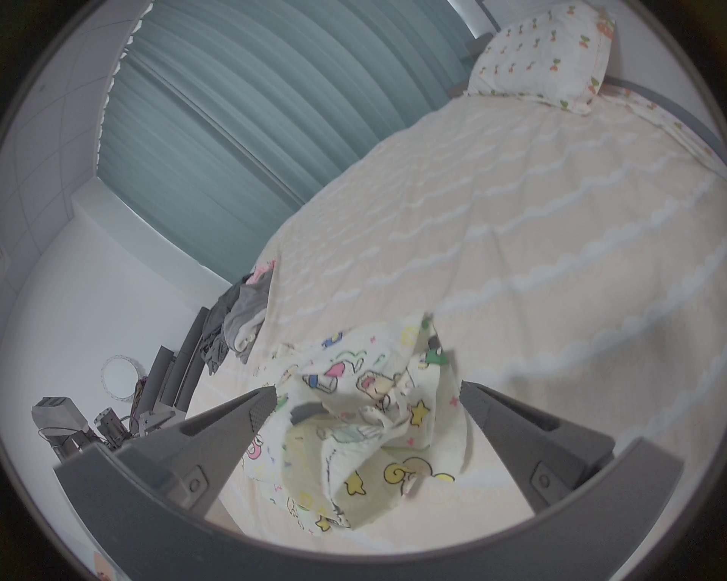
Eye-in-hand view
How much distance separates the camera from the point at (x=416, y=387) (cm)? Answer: 14.8 cm
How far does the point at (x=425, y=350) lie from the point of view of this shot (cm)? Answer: 17.6 cm
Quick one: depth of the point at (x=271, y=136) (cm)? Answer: 107.9 cm
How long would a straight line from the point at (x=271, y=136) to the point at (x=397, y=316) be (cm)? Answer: 155.8 cm
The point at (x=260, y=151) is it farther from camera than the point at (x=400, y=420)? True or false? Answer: true
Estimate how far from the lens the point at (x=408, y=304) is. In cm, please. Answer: 22.8 cm
